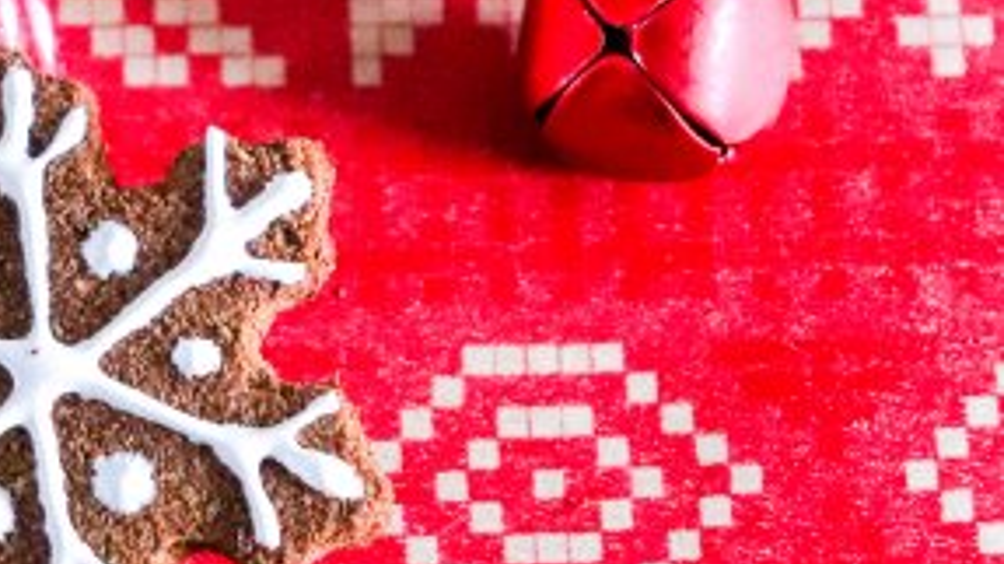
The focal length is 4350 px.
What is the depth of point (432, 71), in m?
0.399
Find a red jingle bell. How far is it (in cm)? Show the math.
Pixel: (655, 43)
Endpoints: (519, 57), (795, 26)
Apparent size = √((795 − 519)² + (57 − 26)²) = 278 px
Actual size ≈ 2.5 cm
Depth = focal length × actual size ÷ apparent size = 4350 × 2.5 ÷ 278 = 39.1 cm
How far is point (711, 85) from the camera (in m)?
0.383
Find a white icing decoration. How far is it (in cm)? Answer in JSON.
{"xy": [36, 383], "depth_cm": 37.5}
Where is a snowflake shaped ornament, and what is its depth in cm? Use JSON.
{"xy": [43, 401], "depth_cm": 37.5}
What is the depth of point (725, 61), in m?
0.383
